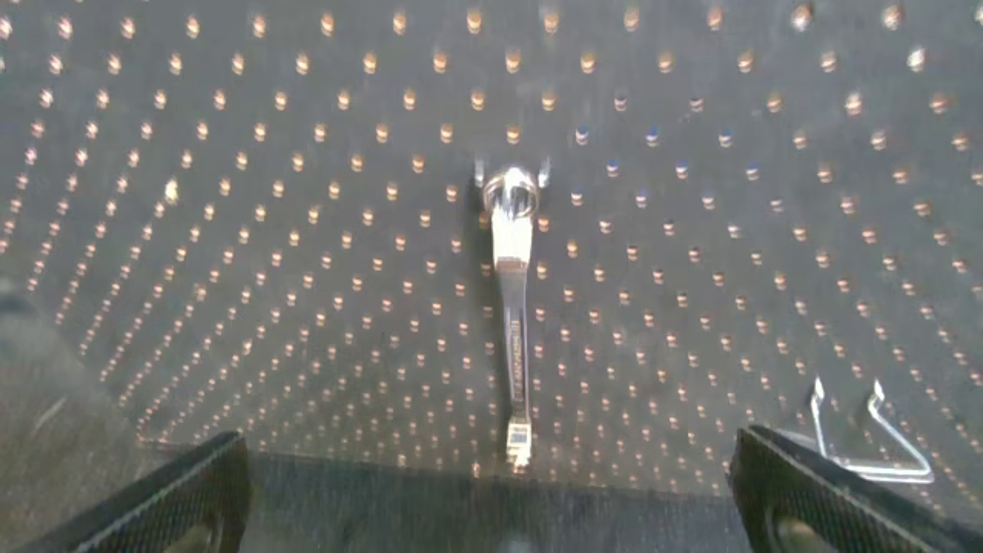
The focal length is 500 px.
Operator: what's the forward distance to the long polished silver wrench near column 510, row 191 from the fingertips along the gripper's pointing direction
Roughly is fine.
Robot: About 5 inches.
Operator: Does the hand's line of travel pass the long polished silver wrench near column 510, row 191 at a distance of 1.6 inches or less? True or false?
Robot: True.
